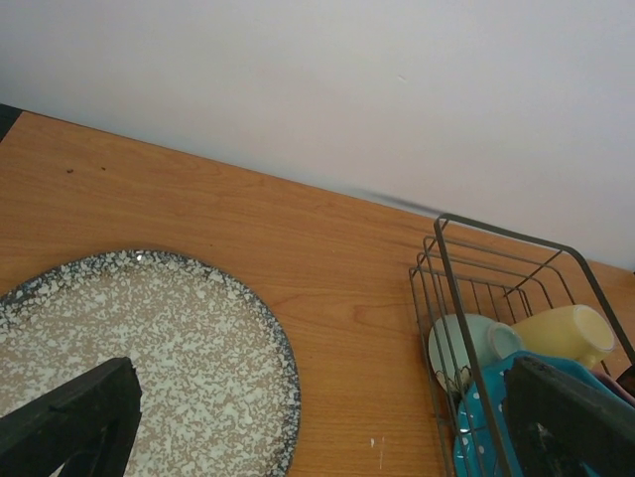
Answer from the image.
Approach-axis distance from fingertips to the grey speckled plate at (208, 348), please. Measure in inches. Return JSON. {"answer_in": 8.6}
The gripper needs to line up with the yellow mug at (573, 332); what side-to-side move does that take in inches? Return JSON. Positive means right. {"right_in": 11.2}
In order to align with the grey speckled plate at (208, 348), should the arm translate left or right? Return JSON. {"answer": "left"}
